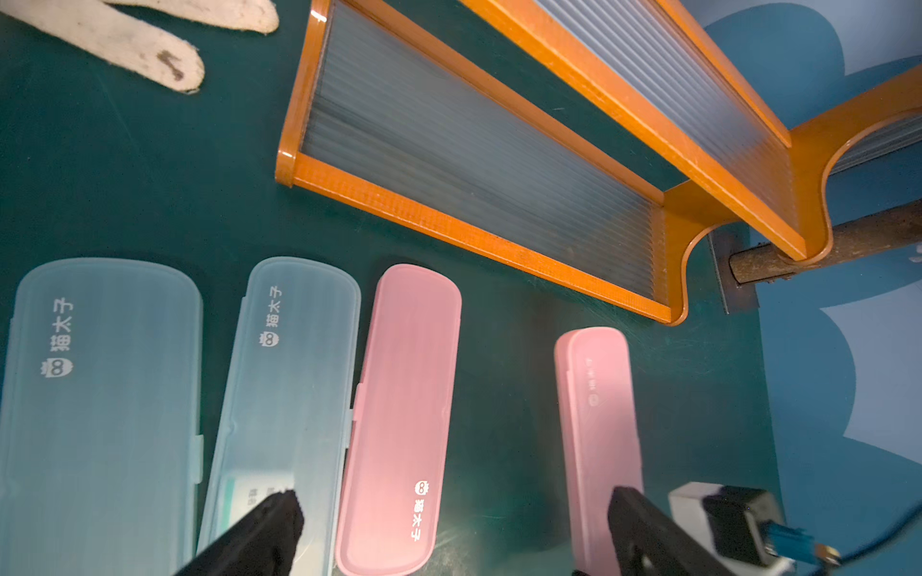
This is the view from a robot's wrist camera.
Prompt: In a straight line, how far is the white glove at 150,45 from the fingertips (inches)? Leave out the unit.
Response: 12.2

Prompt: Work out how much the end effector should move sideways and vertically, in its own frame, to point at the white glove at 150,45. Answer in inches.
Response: left: 7.8, up: 5.4

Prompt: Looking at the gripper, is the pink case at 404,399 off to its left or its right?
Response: left

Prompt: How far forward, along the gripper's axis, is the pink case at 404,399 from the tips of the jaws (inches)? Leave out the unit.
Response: 5.1

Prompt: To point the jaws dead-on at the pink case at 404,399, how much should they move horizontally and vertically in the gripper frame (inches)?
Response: left: 1.5, down: 3.2

